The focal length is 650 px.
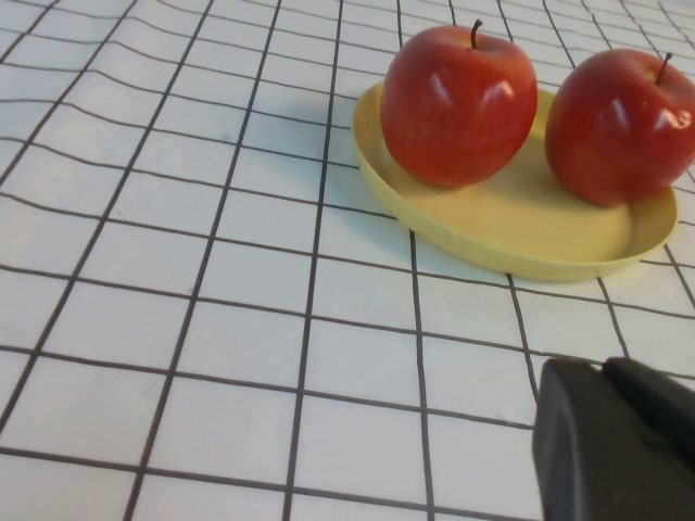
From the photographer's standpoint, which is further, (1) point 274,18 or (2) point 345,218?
(1) point 274,18

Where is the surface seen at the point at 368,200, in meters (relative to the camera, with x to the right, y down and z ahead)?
(0.013, -0.037, 0.347)

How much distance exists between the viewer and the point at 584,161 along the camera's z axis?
13.80 inches

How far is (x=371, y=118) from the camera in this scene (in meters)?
0.384

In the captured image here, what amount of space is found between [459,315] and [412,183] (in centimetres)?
9.5

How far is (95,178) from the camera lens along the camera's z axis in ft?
1.050

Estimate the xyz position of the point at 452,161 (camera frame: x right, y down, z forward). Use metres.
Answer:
(0.054, -0.054, 0.328)

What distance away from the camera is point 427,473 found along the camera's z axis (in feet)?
0.763

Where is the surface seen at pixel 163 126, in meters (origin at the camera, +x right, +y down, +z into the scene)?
(-0.099, -0.079, 0.364)

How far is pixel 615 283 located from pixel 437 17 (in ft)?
1.048

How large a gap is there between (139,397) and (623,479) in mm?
192

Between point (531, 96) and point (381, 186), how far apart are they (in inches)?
3.39

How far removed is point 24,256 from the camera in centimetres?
27.5

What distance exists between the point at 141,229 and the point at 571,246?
8.50 inches

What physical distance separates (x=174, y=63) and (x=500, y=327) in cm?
26.6

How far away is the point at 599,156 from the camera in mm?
343

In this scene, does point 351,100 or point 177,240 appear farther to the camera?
point 351,100

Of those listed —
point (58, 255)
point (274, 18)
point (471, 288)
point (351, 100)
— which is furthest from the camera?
point (274, 18)

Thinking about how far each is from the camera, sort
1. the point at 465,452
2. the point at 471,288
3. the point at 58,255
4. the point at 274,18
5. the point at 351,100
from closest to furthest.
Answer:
the point at 465,452, the point at 58,255, the point at 471,288, the point at 351,100, the point at 274,18

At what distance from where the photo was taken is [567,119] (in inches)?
13.92

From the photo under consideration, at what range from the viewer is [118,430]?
0.224m

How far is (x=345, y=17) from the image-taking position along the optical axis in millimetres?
522

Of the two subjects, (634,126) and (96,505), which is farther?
(634,126)
